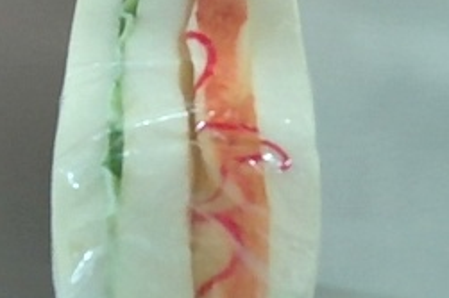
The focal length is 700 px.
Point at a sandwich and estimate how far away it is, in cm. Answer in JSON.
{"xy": [186, 181], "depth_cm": 11.3}
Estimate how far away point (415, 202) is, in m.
0.274
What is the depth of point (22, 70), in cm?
26.6
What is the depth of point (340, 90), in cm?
25.6
